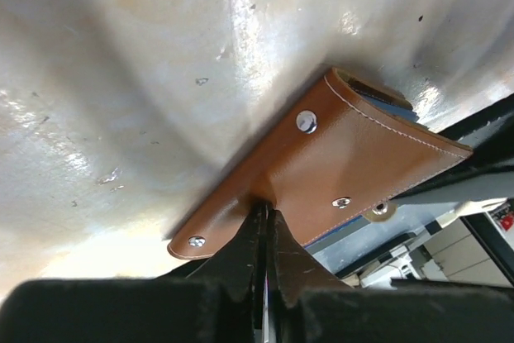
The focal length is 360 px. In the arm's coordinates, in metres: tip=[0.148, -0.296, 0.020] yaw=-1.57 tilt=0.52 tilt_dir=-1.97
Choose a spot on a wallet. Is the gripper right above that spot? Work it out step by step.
Wallet: at (342, 154)
Going straight down, the gripper lands at: (250, 192)
Offset right in the picture ≈ 0.027 m
Offset up in the picture ≈ 0.037 m
Picture right, in the arm's axes = (cos(yaw), sin(yaw)) = (cos(-1.57), sin(-1.57)) = (0.001, -1.000)
Picture up, in the arm's axes = (-sin(yaw), cos(yaw)) = (1.000, 0.001)
Move = offset right · picture right + offset up · picture up = 0.027 · (0.001, -1.000) + 0.037 · (1.000, 0.001) = (0.037, -0.027) m
Goal = tip + move = (0.148, -0.296) + (0.037, -0.027) = (0.185, -0.323) m
Length of the move = √(0.037² + (-0.027)²) = 0.046 m
Lined up (within 0.02 m)? 0.046 ≥ 0.02, so no
